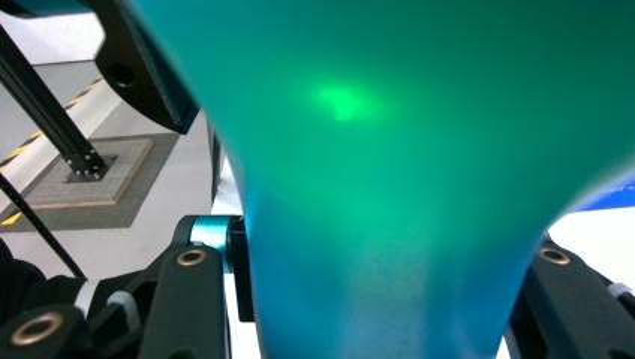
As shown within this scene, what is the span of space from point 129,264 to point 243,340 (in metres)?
1.109

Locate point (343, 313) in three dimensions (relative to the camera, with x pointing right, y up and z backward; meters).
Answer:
(0.005, -0.025, -0.061)

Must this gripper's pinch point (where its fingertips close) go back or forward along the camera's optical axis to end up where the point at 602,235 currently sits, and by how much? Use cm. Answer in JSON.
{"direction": "forward", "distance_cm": 14.7}

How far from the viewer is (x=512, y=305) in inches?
2.59

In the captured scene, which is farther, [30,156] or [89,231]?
[30,156]

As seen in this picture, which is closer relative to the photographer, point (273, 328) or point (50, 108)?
point (273, 328)

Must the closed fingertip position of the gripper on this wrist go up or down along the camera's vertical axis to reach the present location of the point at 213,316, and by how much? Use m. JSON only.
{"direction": "down", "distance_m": 0.018}

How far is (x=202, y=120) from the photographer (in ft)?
5.827

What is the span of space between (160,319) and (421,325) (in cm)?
4.7

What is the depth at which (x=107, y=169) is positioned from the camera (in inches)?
59.33

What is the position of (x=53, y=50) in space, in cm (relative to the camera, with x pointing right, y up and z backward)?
(-217.5, 106.3, -266.3)

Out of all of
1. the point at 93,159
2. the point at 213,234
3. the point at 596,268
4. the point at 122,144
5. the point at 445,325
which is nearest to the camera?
the point at 445,325

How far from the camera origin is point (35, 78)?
130.4cm

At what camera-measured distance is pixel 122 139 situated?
1709 millimetres

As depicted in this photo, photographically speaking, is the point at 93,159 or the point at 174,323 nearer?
the point at 174,323

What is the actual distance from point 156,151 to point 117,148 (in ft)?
0.688

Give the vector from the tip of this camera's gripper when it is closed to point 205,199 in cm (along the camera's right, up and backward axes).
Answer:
(-46.3, -7.9, -121.8)

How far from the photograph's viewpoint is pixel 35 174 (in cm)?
155.9

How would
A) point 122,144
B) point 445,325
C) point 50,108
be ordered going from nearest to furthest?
1. point 445,325
2. point 50,108
3. point 122,144

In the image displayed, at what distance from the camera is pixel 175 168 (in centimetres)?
150.2

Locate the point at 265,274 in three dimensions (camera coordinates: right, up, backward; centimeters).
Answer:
(-1.0, -2.0, -6.7)

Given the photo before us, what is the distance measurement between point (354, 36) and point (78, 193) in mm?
1721

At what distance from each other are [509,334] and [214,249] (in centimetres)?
7.0

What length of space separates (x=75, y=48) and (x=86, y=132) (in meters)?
1.357

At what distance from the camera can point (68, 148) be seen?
142.8 centimetres

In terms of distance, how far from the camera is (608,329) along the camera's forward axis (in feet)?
0.178

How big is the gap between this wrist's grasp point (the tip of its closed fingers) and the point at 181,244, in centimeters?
5.3
